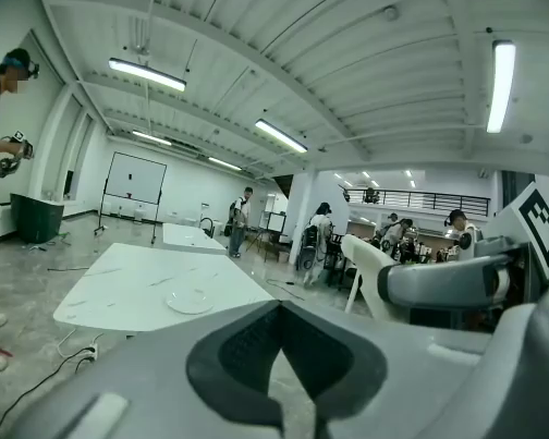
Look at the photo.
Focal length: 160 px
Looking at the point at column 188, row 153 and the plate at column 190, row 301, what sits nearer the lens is the plate at column 190, row 301.
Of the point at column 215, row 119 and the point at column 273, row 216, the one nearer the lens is the point at column 215, row 119.
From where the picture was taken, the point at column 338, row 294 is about 8.6 feet away.
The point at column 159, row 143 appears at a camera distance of 13.8 feet.
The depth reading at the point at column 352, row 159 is 10.8 feet.
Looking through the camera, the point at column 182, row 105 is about 8.4 feet away.
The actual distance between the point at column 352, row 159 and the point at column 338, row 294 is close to 9.2 feet.
